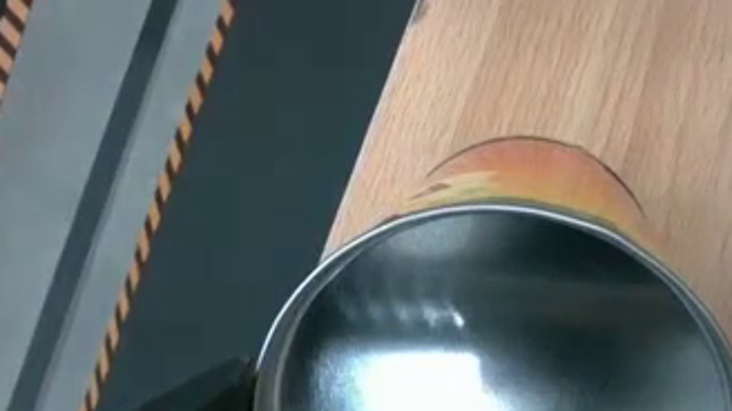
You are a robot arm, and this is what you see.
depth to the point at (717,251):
7.0in.
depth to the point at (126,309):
60.0in.
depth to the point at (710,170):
7.2in.
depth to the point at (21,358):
65.2in.
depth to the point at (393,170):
8.7in.
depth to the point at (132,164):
64.7in.
